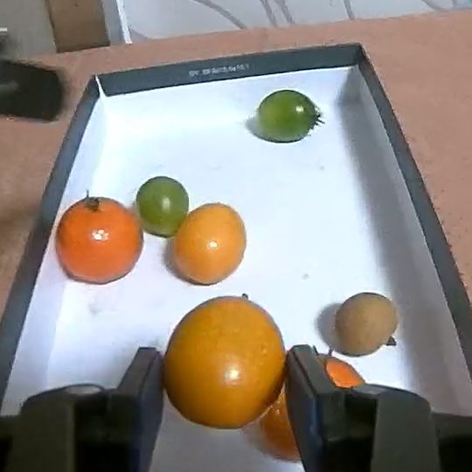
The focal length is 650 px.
The tangerine located at 207,247 is roughly 31 mm across.
Depth-wise, of the orange tomato located at 226,354 and the tangerine located at 207,247, the nearer is the orange tomato.
As the crow flies, the orange tomato located at 226,354 to the tangerine located at 207,247 is 149 mm.
